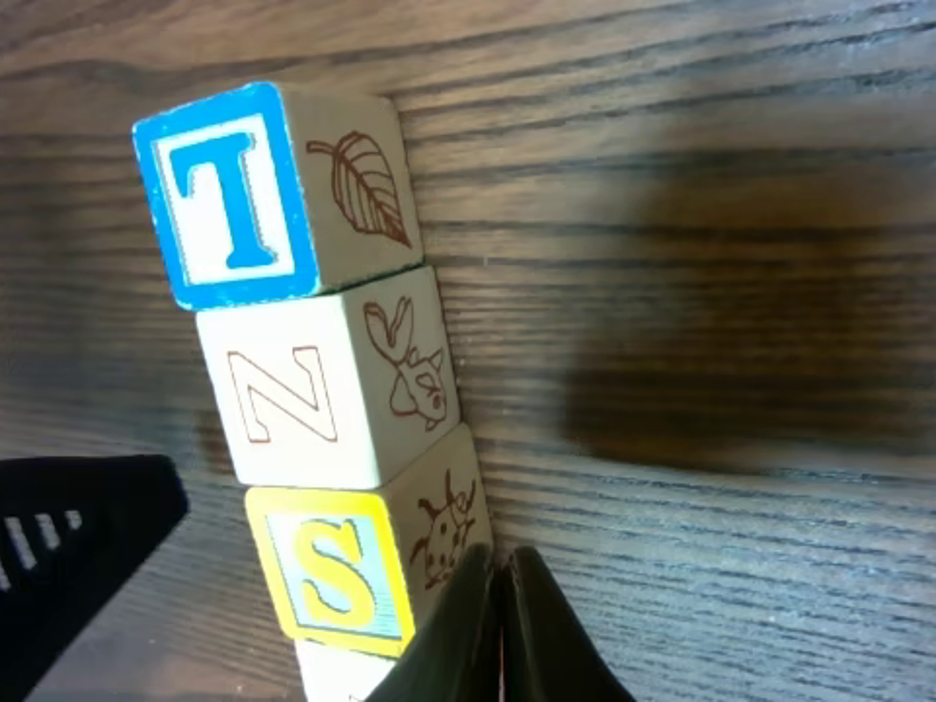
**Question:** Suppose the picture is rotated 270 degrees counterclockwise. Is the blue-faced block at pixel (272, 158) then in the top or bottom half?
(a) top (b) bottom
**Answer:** (a) top

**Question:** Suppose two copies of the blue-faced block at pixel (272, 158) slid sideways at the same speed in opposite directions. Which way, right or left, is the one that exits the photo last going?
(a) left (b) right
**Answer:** (b) right

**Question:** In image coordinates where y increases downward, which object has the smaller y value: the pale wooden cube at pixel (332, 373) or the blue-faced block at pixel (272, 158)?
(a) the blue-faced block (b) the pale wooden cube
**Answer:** (a) the blue-faced block

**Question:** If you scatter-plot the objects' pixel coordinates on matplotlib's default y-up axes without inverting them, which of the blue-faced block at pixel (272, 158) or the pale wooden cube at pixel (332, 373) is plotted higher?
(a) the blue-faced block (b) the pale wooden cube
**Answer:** (b) the pale wooden cube

